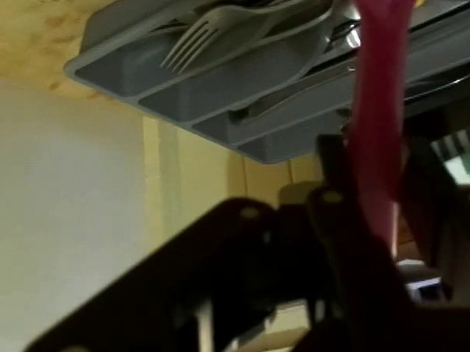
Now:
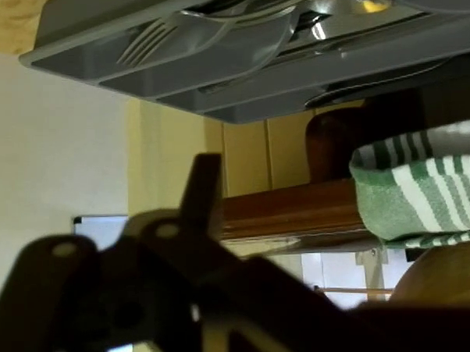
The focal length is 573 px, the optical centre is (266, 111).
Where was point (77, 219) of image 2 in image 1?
hidden
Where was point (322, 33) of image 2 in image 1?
[357, 40]
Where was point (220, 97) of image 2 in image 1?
[251, 127]
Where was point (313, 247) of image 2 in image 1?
hidden
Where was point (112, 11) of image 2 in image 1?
[159, 7]
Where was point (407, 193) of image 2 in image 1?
hidden
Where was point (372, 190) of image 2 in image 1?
hidden
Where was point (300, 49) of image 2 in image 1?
[334, 62]
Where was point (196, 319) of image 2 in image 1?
on the gripper
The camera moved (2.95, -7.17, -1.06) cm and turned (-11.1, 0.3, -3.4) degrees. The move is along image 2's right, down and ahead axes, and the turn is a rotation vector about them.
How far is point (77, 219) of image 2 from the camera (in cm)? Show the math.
In image 1: hidden, so can't triangulate
Depth by eye ~ 184.7 cm
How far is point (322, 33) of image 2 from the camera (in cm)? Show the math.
In image 1: (357, 40)
Lens distortion: small
Corrected for the turn = (357, 40) rotated by (11.1, -0.3, 3.4) degrees = (365, -71)
Shift in y = -71 - 33 = -104 px
Pixels from centre = -71 - 111 = -182 px
Depth = (focal length * move down - pixels from centre * move ahead) / shift = (573 * (-7.17) - (-182) * (-1.06)) / (-104) = (-4108.41 - 192.92) / (-104) = -4301.33 / (-104) = 41.4 cm
